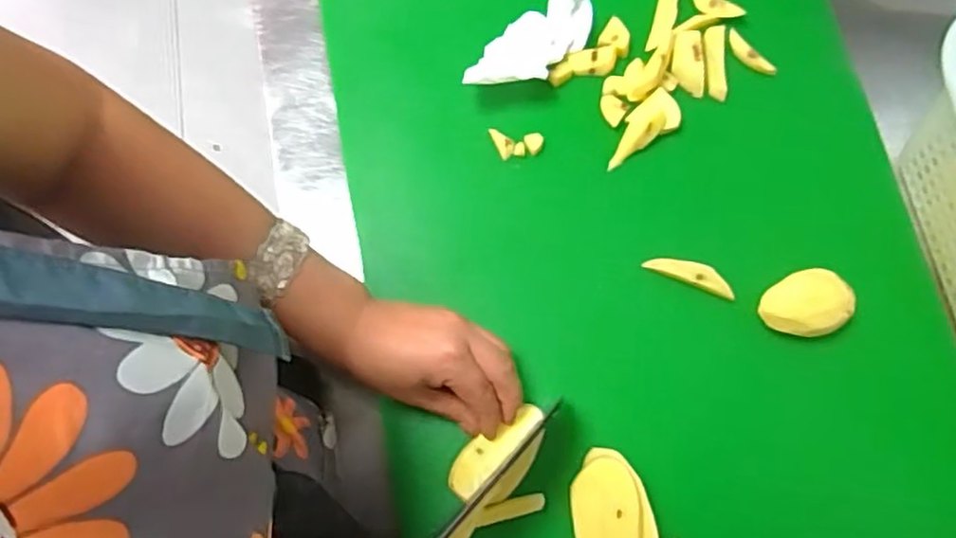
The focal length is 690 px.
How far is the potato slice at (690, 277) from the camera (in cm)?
50.2
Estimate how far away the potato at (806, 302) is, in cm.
48.7
